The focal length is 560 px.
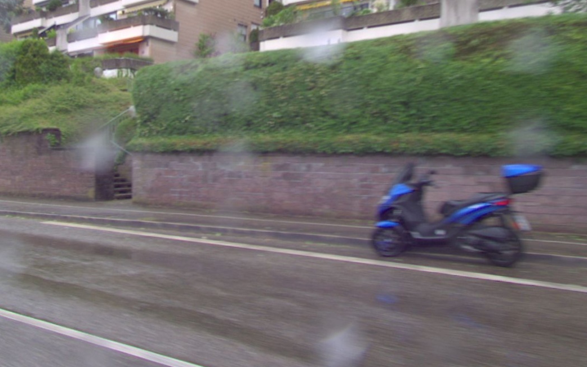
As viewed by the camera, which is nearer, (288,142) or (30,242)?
(288,142)

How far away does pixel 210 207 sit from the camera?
1340 centimetres

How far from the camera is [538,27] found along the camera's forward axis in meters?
10.1

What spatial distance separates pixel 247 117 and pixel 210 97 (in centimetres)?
115

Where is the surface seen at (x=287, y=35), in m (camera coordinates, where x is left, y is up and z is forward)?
(0.31, 6.73, 26.09)

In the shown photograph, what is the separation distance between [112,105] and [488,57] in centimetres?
1464

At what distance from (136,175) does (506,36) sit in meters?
11.6

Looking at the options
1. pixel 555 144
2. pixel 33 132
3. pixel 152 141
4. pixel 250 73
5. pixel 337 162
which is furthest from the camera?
pixel 33 132

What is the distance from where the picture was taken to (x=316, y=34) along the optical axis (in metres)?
25.1

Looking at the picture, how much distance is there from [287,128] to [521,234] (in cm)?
621

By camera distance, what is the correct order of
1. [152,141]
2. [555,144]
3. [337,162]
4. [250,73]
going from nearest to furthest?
[555,144] → [337,162] → [250,73] → [152,141]

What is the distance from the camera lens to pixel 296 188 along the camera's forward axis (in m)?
12.3

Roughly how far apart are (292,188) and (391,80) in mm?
3053

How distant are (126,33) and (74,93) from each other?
550 inches

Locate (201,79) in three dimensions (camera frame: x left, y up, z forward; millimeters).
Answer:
(2242, 2461, 13418)

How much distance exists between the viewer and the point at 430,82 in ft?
35.4

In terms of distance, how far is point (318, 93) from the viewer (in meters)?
12.0

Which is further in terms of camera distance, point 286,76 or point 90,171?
point 90,171

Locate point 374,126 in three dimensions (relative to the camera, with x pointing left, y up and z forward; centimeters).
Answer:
(-161, 112, 1152)

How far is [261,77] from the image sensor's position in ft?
41.3

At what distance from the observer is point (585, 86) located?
9.79 m

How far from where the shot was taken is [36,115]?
17.7 m

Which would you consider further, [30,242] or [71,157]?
[30,242]
